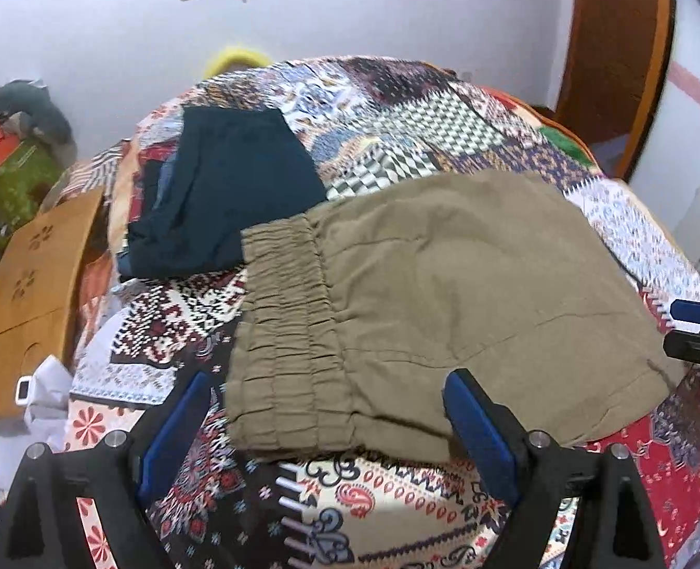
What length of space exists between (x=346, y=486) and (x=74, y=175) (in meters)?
1.037

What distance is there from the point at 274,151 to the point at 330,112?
0.211 m

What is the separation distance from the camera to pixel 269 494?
0.395 ft

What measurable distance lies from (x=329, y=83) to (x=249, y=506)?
72.5 centimetres

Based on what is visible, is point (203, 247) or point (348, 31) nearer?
point (203, 247)

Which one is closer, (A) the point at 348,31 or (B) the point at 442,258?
(B) the point at 442,258

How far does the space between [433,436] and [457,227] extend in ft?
0.444

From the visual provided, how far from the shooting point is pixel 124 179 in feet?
1.577

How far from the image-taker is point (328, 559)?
3.73 inches

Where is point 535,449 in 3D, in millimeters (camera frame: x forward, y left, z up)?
(65, -49, -42)

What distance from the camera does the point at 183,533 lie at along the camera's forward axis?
11.8 cm

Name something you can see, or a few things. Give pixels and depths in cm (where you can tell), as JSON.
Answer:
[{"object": "elastic waistband", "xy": [285, 336]}, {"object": "orange wooden board", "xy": [35, 295]}, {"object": "dark teal folded garment", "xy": [227, 191], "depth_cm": 37.1}, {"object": "patterned bedspread", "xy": [378, 513], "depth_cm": 10.6}]

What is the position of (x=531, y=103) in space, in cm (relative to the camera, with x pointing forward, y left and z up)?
(178.9, -135.4, 131.4)

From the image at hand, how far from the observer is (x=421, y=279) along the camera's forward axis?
16.7 cm

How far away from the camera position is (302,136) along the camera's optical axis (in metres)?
0.533

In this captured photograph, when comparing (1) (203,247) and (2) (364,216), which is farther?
(1) (203,247)

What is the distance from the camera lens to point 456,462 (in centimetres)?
11.3

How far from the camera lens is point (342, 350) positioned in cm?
13.9
